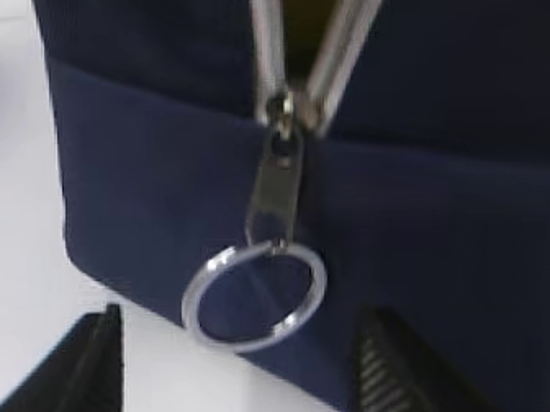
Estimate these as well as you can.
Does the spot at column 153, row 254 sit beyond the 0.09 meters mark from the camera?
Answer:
yes
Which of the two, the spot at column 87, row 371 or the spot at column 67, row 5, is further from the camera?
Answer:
the spot at column 67, row 5
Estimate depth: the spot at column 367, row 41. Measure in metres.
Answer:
about 0.132 meters
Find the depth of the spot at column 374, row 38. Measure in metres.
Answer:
about 0.131 meters
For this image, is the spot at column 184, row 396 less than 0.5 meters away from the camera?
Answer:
yes
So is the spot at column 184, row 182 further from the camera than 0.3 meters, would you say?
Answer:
no
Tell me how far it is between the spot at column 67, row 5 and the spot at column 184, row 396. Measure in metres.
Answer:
about 0.113 meters
